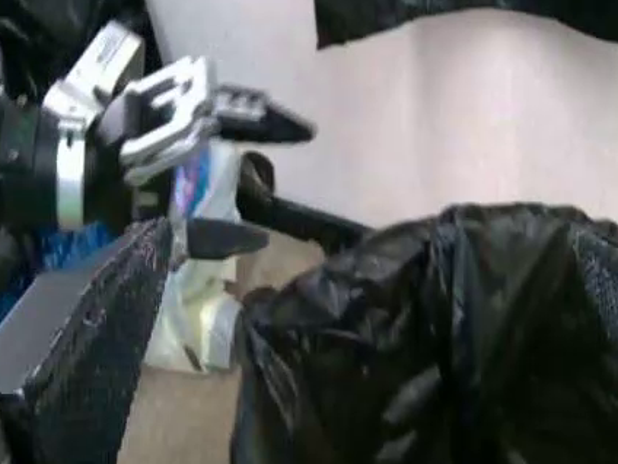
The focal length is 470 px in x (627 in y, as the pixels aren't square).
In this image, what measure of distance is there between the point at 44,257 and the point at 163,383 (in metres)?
0.20

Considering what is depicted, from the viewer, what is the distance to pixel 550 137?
0.48m

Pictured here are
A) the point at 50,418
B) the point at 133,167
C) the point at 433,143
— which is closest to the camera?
the point at 50,418

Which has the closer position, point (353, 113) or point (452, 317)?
point (452, 317)

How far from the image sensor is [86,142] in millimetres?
259

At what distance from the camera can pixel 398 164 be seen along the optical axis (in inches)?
23.88

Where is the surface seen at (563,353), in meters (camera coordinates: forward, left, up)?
(0.305, -0.166, -0.059)

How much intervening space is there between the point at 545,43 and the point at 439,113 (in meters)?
0.13

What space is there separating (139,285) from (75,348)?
0.084 feet

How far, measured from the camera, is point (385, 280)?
0.983 feet

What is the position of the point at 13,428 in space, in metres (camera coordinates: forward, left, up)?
(0.067, 0.042, -0.021)

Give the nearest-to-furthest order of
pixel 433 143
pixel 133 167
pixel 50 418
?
1. pixel 50 418
2. pixel 133 167
3. pixel 433 143

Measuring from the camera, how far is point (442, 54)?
0.51 metres

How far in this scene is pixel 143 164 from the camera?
10.17 inches

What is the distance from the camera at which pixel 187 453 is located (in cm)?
57.7

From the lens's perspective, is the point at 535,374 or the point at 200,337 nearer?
the point at 535,374

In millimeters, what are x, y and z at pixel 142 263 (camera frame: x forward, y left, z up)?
(105, 37, -5)

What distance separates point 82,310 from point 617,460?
0.34 metres

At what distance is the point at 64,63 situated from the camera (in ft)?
1.99

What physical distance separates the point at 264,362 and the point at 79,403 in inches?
7.15

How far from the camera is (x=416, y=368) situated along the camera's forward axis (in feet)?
1.06

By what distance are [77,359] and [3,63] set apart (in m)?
0.61

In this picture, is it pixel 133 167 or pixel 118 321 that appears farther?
pixel 133 167
